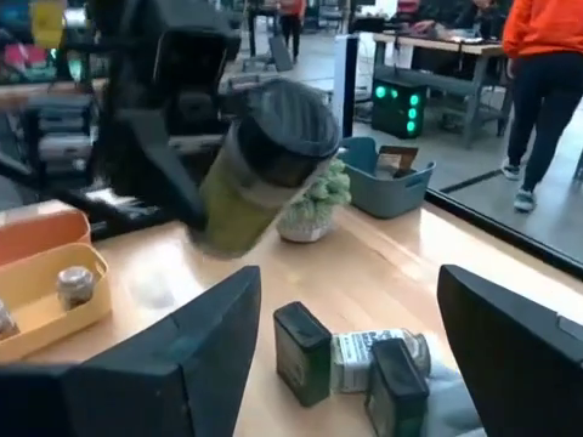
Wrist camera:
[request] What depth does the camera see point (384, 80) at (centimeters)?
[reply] 388.1 cm
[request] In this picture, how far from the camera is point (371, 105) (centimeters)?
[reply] 418.2 cm
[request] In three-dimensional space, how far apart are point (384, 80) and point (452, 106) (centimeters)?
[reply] 72.7 cm
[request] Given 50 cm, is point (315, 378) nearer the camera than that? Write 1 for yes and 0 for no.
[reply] 1
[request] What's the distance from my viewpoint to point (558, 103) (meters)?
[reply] 2.131 m
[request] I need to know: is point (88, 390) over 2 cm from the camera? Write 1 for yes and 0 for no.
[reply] 1
